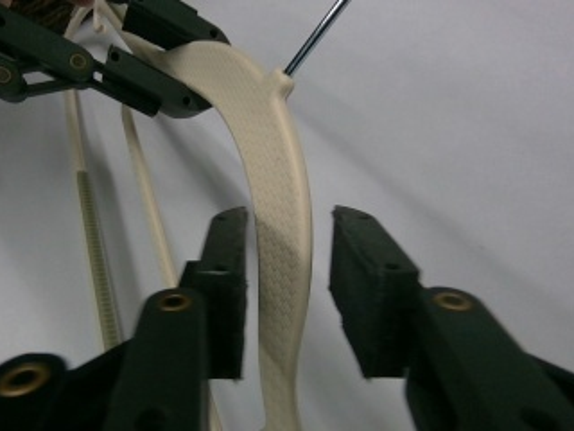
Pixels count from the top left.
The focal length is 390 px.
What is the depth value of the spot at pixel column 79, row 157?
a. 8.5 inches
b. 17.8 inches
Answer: a. 8.5 inches
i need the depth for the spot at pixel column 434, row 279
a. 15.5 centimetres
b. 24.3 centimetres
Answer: a. 15.5 centimetres
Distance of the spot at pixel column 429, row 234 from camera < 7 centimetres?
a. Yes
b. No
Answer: b. No
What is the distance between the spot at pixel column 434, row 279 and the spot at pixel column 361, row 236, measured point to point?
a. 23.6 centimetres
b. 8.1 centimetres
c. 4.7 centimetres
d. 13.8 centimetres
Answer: b. 8.1 centimetres
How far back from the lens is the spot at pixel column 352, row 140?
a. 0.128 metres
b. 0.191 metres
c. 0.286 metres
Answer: b. 0.191 metres
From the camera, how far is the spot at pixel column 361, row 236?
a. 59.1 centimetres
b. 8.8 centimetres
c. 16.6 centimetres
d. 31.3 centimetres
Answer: b. 8.8 centimetres
